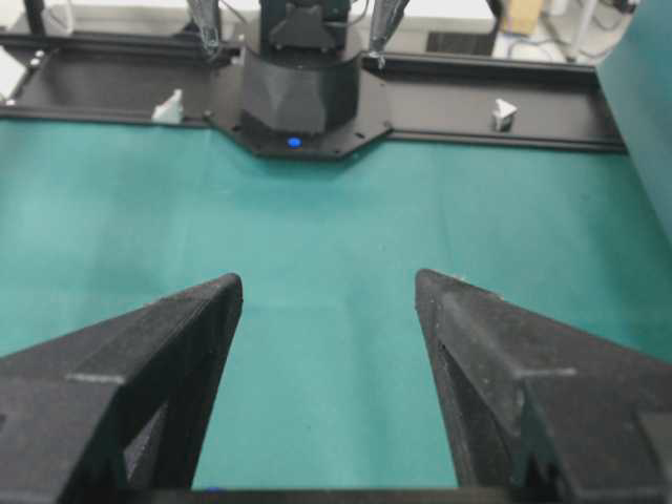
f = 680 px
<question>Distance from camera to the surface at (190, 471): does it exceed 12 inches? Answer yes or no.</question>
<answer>no</answer>
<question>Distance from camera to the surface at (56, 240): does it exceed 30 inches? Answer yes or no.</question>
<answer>no</answer>
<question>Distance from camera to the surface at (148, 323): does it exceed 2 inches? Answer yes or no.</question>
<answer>yes</answer>
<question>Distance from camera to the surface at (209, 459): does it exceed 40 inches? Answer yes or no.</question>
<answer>no</answer>
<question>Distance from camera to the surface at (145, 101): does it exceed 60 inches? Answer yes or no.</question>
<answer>no</answer>
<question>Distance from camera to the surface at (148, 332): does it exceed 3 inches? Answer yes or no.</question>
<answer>yes</answer>
